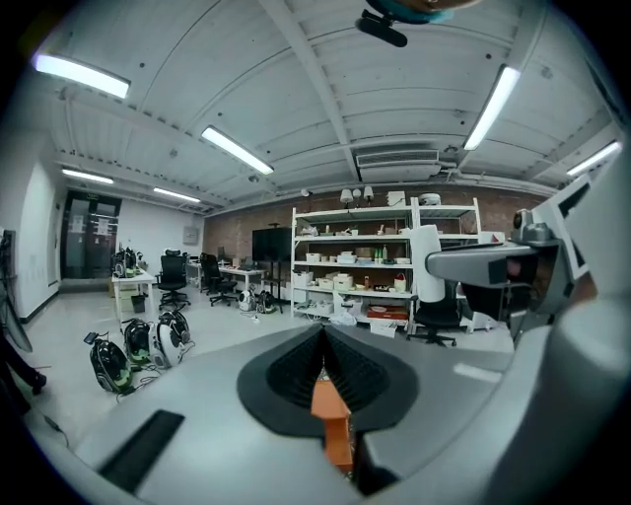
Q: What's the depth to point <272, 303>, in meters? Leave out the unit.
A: 2.69
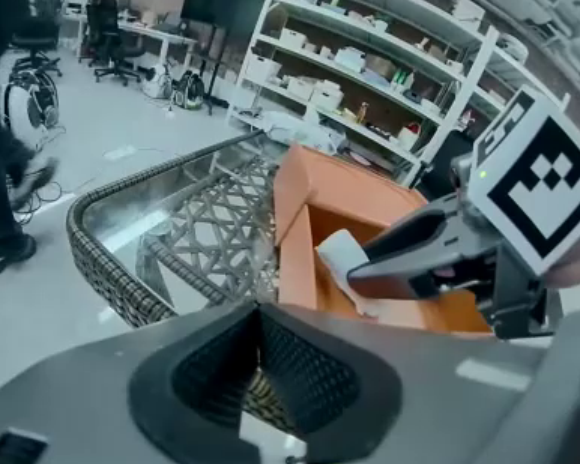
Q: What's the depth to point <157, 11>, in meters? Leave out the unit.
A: 2.01
